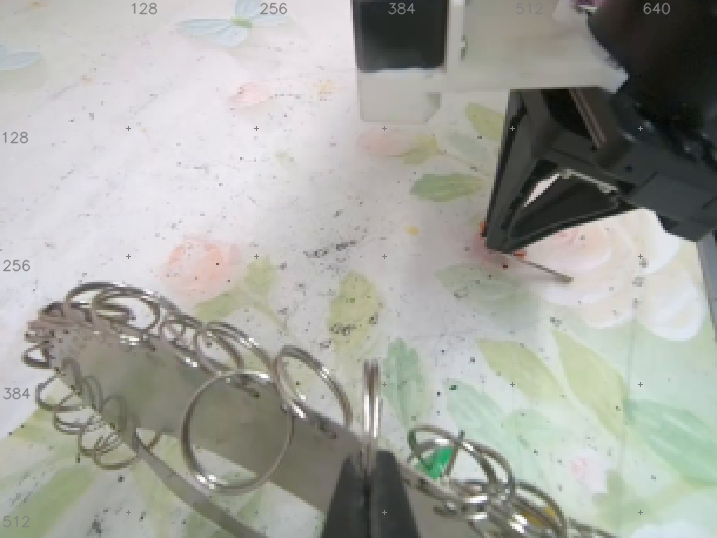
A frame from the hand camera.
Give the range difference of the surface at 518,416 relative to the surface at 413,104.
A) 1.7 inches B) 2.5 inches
B
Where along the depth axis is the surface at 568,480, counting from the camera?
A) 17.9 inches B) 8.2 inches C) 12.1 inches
B
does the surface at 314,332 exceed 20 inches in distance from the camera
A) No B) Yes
A
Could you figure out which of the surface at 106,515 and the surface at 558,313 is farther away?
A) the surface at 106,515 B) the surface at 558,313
B
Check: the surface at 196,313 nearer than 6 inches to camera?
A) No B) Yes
A
